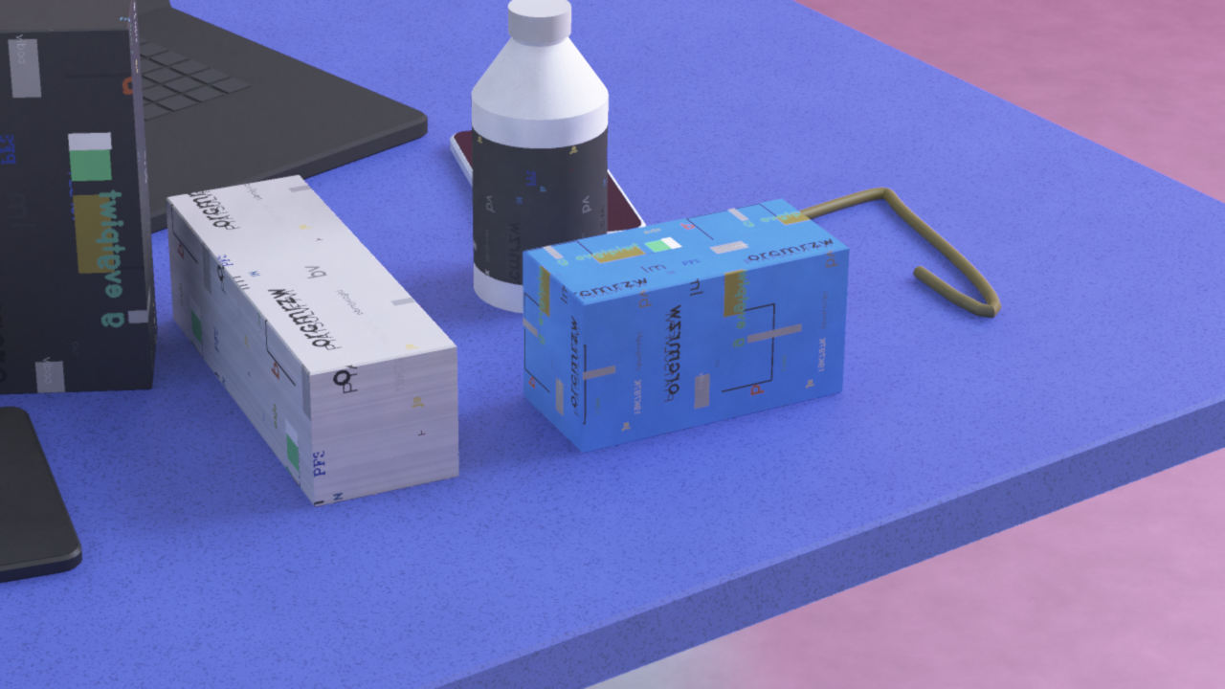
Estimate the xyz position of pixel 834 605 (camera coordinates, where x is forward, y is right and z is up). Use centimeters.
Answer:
(265.0, 19.2, -22.6)

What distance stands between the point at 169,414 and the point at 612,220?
0.933 feet

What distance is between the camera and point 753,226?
1.405 m

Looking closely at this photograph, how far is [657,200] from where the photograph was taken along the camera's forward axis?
161.4cm

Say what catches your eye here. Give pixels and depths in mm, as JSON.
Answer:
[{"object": "bottle", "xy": [535, 149], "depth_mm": 1452}]

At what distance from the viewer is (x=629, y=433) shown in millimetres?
1372

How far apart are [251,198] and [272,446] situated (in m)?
0.146

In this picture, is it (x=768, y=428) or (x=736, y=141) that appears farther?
(x=736, y=141)

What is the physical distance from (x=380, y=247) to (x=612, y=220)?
0.120 metres

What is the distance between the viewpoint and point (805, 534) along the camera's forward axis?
130.3cm

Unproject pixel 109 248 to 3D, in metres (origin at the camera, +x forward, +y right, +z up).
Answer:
(1.381, -0.227, 0.043)

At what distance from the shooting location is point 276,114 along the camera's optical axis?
1.684 meters

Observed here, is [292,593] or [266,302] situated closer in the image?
[292,593]

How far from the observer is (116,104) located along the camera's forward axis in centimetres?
135.1

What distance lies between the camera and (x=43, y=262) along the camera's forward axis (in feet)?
4.533

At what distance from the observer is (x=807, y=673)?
2553 millimetres

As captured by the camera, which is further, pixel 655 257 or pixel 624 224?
pixel 624 224

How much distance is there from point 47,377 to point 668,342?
28.9cm
